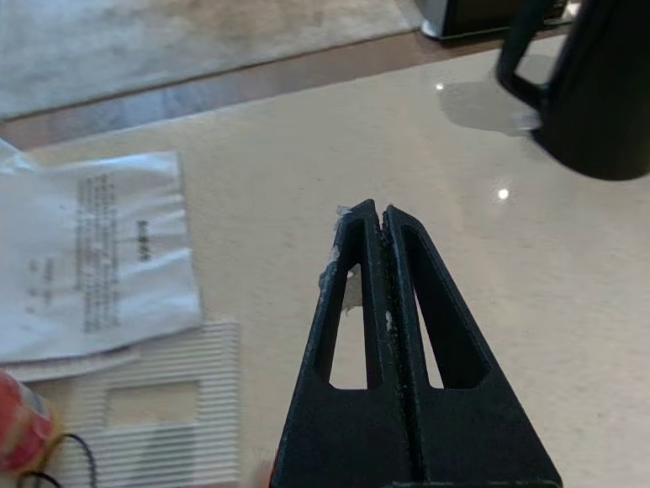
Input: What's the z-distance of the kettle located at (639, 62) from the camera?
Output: 0.421 metres, roughly.
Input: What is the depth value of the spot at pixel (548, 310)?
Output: It's 0.443 metres away.
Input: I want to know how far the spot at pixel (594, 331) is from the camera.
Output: Around 0.433 metres.
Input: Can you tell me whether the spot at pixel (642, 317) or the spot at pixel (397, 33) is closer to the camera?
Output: Closer: the spot at pixel (642, 317)
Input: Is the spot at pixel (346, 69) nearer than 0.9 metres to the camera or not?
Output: no
